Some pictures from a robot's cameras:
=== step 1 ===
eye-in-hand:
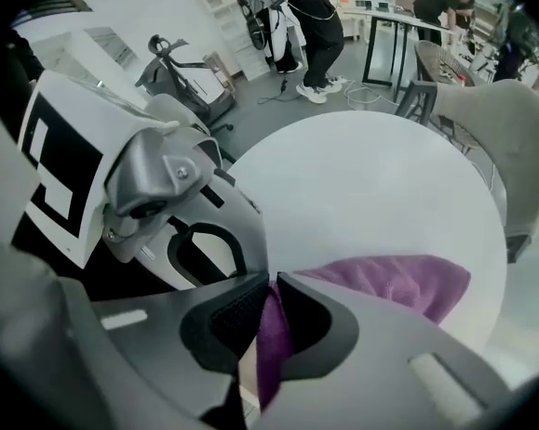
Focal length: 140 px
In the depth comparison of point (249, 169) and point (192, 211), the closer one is point (192, 211).
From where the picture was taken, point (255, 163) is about 23 centimetres away.
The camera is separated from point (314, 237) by 16 centimetres.
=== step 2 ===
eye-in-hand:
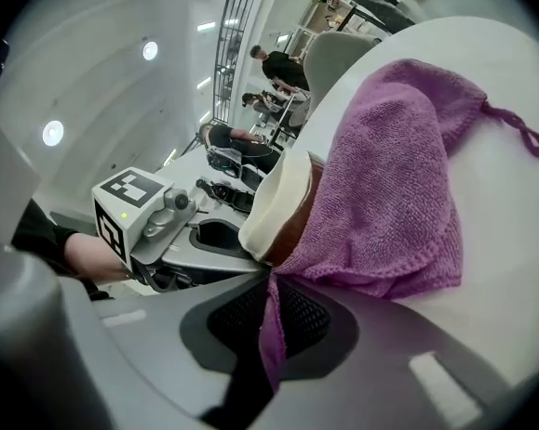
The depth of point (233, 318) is 6 centimetres.
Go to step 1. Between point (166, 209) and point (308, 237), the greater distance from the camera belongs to point (308, 237).
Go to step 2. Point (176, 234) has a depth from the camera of 13 centimetres.
